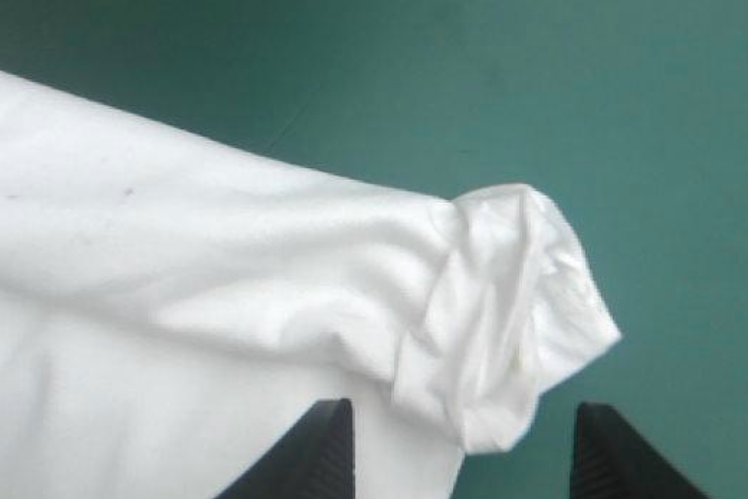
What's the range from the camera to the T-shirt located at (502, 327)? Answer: 181 millimetres
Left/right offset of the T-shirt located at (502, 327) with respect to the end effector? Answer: 10 millimetres right
